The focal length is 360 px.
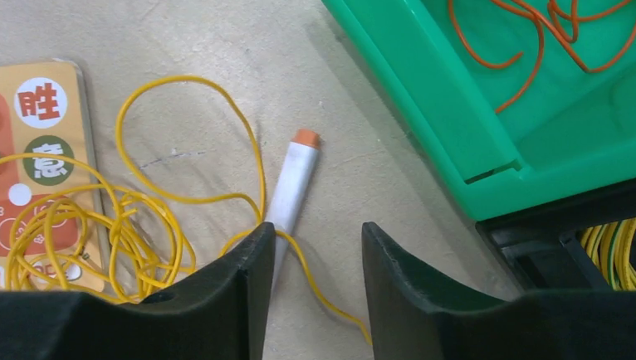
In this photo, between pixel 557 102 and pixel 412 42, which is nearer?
pixel 412 42

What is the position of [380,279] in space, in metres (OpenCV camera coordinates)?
(0.018, 0.028, 0.101)

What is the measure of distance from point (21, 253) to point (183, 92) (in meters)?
0.100

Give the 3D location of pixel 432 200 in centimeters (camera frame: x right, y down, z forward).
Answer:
(5.2, 0.9, 16.3)

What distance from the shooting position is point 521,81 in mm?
158

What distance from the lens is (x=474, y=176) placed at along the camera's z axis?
12.7 cm

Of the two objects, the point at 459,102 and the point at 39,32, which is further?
the point at 39,32

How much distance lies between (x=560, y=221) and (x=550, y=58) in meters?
0.085

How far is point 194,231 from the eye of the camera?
0.166m

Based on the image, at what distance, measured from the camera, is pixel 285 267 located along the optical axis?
0.543 ft

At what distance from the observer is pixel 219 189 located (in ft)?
0.543

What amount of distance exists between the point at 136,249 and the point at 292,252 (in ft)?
0.231

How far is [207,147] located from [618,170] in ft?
0.491

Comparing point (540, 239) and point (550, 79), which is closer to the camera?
point (540, 239)

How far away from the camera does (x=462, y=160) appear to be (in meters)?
0.127

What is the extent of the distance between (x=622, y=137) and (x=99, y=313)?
0.125 m

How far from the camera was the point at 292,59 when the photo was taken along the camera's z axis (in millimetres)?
164

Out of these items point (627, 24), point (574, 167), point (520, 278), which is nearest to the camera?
point (574, 167)

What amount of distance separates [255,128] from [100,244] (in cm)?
8.7

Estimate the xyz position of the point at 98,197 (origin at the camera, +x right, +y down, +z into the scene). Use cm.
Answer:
(-9.9, 0.8, 16.2)

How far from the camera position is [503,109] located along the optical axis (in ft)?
0.517

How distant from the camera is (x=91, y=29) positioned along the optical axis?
166mm

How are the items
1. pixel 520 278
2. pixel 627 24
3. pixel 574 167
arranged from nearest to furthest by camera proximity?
pixel 574 167 → pixel 520 278 → pixel 627 24
